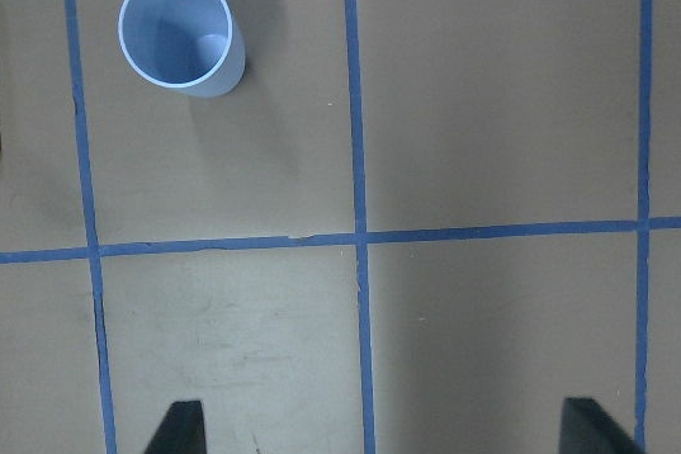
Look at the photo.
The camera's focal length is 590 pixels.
To aim at the plastic cup, where should the TCP go, across and up or down (inches)? Answer: Left 5.9 in / up 6.3 in
what's the forward distance to the plastic cup from the fingertips along the tool axis
(Unit: inches) Answer: 14.1 in
